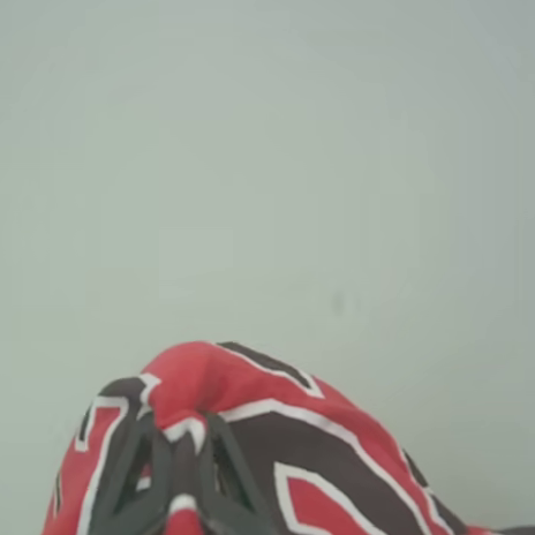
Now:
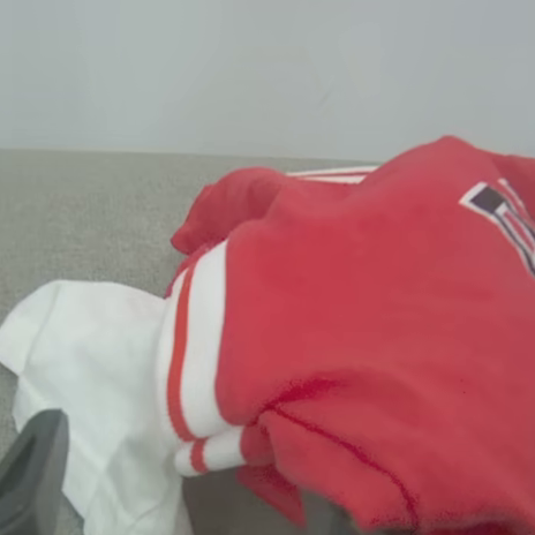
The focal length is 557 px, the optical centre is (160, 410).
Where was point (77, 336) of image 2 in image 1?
out of view
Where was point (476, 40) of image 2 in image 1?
out of view
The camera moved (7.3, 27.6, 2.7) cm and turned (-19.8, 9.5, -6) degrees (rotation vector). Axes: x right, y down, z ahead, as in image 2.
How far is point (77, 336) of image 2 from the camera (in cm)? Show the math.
Same point in image 1: out of view, so can't triangulate
Depth ≈ 18.3 cm
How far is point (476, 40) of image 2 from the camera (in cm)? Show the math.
Same point in image 1: out of view, so can't triangulate
Depth ≈ 53.6 cm
